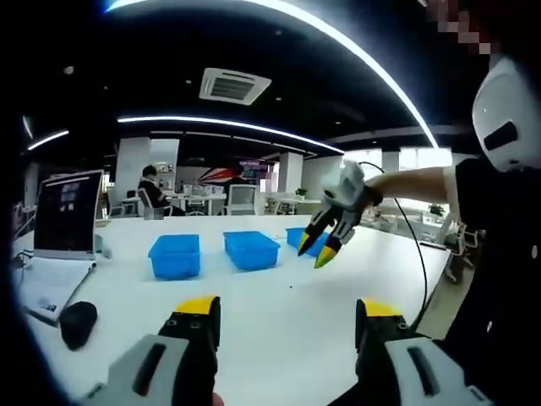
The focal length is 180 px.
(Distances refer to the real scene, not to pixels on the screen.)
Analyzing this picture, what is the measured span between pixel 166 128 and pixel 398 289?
544.6 centimetres

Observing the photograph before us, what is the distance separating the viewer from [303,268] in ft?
1.453

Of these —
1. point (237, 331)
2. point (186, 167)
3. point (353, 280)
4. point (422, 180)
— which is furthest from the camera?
point (186, 167)

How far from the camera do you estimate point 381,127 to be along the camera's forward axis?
124.49 inches

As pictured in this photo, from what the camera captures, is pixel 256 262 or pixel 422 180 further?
pixel 256 262

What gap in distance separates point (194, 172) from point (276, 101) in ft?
10.949

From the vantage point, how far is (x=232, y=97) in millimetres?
2270

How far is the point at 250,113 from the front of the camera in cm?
313.3

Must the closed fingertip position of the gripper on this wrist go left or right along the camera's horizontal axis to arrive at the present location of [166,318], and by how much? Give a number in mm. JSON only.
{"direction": "left", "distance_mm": 172}

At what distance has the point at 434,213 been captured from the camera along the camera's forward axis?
2352 millimetres

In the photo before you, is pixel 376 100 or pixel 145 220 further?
pixel 376 100

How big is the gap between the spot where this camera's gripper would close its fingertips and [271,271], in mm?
296

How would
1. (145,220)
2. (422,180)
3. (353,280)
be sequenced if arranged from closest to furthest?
(422,180) → (353,280) → (145,220)

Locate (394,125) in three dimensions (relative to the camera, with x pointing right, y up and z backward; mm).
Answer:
(2384, 2016, -2904)

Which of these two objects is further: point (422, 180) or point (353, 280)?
point (353, 280)

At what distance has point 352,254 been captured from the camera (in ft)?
1.865

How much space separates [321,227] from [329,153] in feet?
17.329

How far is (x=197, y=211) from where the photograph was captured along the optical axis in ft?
15.111

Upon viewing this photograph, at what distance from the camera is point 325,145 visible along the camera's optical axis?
4552mm

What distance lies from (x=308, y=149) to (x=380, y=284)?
5.556m

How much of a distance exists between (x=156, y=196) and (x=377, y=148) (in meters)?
5.260

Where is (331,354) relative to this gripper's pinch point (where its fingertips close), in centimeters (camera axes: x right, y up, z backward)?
(6.3, -11.9, -4.5)

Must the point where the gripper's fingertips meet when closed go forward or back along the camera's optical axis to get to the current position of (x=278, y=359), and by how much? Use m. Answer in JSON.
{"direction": "forward", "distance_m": 0.038}

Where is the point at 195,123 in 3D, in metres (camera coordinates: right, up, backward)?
(-2.196, 2.381, -3.598)

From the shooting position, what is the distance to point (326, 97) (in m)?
2.399

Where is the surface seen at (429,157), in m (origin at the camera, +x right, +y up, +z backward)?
(3.681, 1.548, -3.160)

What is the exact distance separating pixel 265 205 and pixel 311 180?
164.4cm
